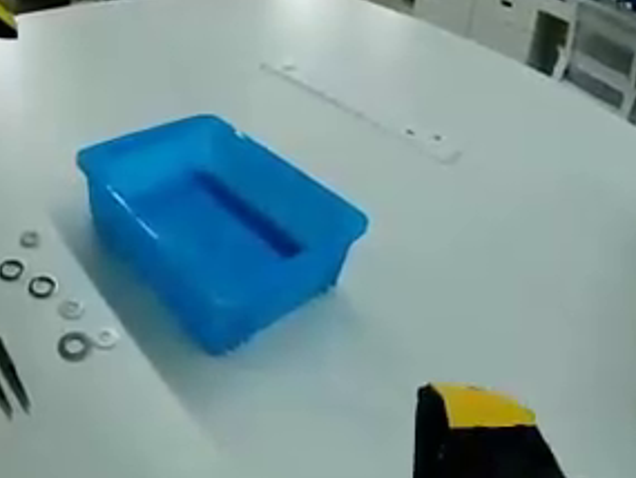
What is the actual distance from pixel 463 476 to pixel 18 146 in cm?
42.8

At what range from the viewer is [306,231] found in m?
0.33

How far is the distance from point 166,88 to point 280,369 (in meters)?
0.38

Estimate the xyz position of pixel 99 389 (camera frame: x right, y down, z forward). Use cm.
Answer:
(-10.8, 8.2, 21.8)

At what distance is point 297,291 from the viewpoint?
0.27m

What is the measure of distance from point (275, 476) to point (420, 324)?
142mm

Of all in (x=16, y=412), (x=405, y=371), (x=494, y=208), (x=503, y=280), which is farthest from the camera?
(x=494, y=208)

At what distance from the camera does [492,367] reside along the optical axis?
29.2 centimetres

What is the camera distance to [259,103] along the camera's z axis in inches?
20.18

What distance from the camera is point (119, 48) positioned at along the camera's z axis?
0.59m

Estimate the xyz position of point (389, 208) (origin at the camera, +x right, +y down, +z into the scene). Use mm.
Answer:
(62, -24, 402)

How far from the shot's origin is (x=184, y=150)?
0.36 metres

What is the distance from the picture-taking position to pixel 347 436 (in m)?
0.23

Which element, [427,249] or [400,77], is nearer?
[427,249]

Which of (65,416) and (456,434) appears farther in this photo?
(65,416)

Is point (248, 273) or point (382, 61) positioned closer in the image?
point (248, 273)

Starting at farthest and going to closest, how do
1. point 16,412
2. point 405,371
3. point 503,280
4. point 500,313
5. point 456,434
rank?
point 503,280 > point 500,313 > point 405,371 > point 16,412 > point 456,434

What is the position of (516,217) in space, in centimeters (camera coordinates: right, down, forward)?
(19.8, -1.4, 43.6)

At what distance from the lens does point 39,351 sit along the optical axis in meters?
0.22

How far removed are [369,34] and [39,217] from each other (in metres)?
0.72

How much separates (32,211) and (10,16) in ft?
0.48

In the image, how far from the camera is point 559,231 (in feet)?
1.43

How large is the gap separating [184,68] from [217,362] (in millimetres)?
436
